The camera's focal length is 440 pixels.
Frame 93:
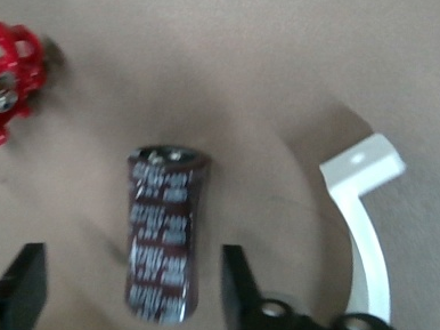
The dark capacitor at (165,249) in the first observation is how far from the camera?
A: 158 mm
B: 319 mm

A

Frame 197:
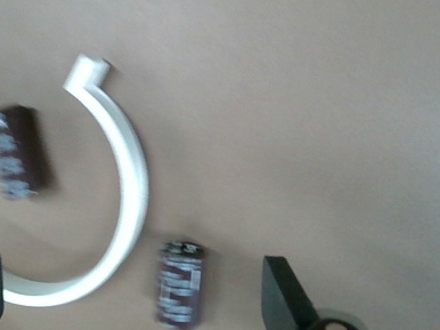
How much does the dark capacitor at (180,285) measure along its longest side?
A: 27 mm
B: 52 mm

B

